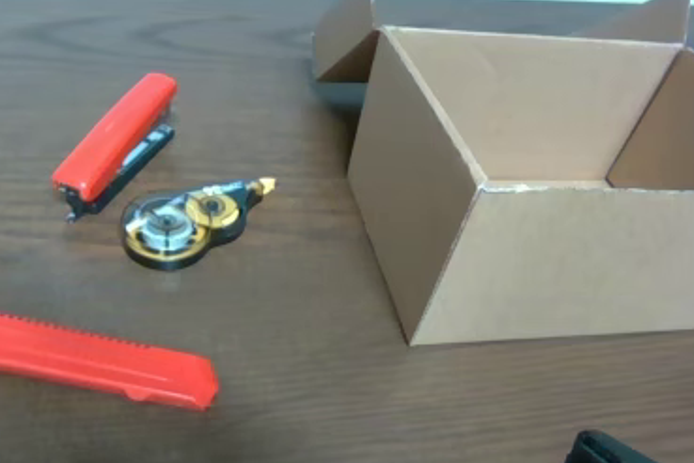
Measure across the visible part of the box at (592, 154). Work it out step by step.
Physical size ≈ 16.7 cm
Endpoints: (586, 33), (603, 334)
Size in the image = sqrt((603 - 586)^2 + (334 - 33)^2) = 301 px
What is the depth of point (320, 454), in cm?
24.8
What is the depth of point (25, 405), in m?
0.248
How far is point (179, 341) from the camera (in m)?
0.280
